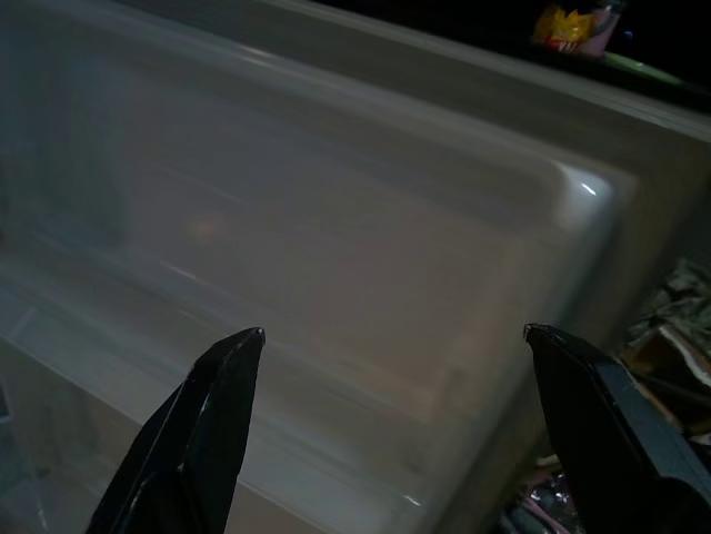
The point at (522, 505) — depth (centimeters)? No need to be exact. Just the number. 67
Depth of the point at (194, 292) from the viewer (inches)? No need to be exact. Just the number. 14
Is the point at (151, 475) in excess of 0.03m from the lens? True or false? True
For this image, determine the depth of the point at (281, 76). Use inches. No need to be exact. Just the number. 9
